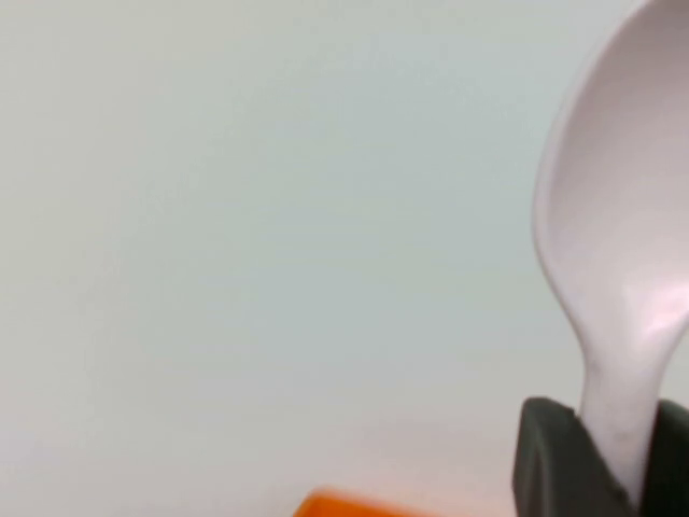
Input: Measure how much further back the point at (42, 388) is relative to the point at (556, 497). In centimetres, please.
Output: 39.6 cm
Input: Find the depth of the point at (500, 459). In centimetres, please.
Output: 34.3 cm
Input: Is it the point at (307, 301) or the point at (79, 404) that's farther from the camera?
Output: the point at (79, 404)
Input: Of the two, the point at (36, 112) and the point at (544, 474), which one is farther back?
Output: the point at (36, 112)
